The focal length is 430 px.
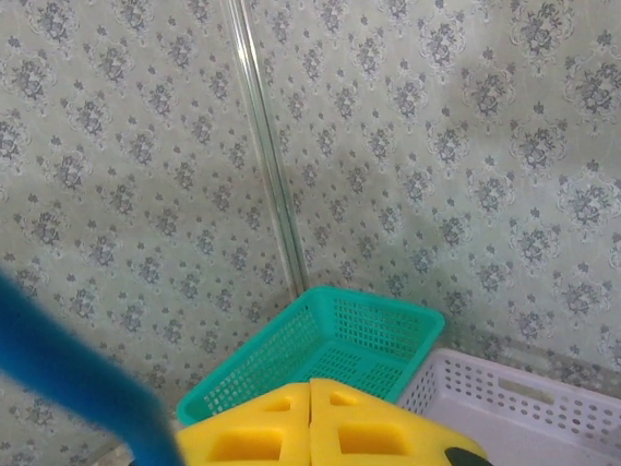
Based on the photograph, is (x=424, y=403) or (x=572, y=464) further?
(x=424, y=403)

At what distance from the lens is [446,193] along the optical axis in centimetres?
62.0

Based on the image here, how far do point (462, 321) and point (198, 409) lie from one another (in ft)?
1.418

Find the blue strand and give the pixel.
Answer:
[63, 371]

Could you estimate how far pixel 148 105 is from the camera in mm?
680

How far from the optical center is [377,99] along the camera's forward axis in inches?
25.12

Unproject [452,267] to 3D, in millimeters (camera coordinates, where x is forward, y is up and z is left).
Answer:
(667, -55, -221)

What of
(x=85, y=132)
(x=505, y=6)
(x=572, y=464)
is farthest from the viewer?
(x=85, y=132)

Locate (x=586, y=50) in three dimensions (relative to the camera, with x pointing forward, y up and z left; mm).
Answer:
(437, 186, -281)

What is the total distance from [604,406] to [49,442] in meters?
0.780

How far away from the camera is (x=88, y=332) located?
670 millimetres

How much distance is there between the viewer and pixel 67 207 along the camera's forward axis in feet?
2.030

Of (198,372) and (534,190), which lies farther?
(198,372)

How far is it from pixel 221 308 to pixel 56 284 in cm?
30.5

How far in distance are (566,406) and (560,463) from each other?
0.068 m

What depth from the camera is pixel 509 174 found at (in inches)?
21.43

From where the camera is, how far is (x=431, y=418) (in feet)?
1.989

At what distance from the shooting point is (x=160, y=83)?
0.687 m
